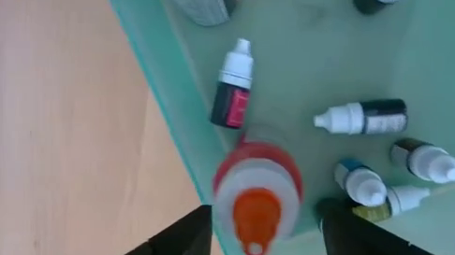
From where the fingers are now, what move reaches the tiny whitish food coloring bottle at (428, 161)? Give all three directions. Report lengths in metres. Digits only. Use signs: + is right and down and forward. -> 0.081, -0.008, 0.043
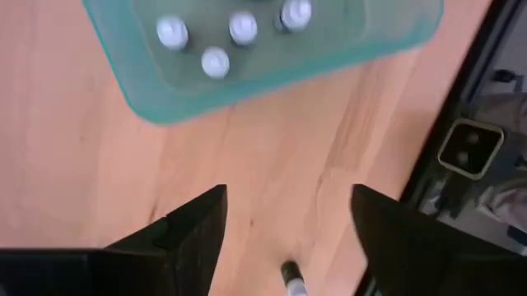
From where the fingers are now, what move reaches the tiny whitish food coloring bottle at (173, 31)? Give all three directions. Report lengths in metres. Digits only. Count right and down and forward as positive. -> -0.065, -0.068, 0.074
